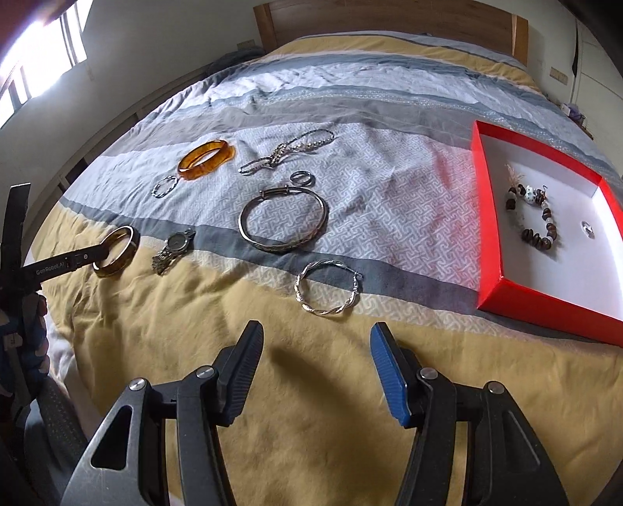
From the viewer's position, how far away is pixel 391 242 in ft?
0.521

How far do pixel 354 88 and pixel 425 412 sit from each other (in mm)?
520

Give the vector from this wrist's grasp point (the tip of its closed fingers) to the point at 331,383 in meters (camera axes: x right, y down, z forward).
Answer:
(0.006, 0.025, -0.016)

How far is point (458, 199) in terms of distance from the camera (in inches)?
6.73

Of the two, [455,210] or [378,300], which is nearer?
[378,300]

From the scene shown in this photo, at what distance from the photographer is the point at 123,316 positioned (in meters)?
0.151

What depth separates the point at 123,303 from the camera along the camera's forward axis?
0.160 m

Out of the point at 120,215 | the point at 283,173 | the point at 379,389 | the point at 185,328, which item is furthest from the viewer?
the point at 120,215

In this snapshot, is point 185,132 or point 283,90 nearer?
point 185,132

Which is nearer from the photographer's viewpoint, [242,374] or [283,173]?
[242,374]

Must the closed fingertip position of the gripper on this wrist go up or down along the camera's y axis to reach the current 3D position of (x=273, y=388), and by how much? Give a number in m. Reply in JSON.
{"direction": "down", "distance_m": 0.028}

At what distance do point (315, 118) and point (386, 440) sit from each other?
343mm

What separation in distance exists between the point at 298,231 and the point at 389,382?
4.82 inches

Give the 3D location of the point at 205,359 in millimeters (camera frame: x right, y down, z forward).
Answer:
(-65, 55, 122)

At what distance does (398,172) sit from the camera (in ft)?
0.644

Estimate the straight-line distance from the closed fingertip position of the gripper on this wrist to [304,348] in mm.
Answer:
12

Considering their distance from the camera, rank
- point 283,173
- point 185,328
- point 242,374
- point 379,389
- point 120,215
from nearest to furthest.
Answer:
1. point 242,374
2. point 379,389
3. point 185,328
4. point 283,173
5. point 120,215

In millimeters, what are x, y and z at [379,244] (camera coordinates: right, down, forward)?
(42, -14, 159)

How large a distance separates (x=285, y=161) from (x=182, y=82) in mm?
1792

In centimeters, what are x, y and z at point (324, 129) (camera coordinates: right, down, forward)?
(0.8, -16.3, 25.4)

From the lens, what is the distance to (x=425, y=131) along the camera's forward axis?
0.238m

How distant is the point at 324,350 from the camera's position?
0.405 feet

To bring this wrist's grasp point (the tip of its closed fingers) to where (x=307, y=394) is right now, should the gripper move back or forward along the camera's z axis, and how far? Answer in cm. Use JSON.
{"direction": "back", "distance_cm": 1.8}

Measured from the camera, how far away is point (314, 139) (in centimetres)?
24.6

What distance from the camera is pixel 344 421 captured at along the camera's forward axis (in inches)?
3.95

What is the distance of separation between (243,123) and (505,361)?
0.431 m

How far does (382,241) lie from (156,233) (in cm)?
21.8
